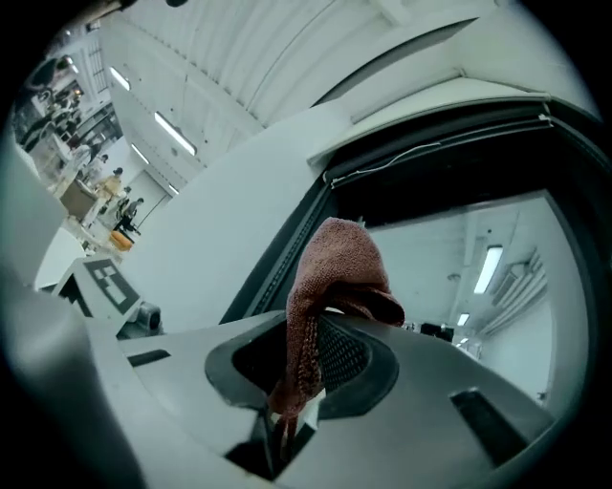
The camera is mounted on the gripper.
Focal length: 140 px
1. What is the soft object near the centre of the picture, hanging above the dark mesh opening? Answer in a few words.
A reddish-brown cloth
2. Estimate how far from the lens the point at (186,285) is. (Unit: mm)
234 millimeters
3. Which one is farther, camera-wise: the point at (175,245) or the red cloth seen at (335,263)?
The point at (175,245)
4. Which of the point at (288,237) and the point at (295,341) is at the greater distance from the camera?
The point at (288,237)
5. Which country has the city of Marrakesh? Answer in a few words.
Morocco
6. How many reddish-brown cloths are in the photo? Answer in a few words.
Just one
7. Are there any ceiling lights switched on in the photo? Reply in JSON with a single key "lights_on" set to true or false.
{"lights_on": true}
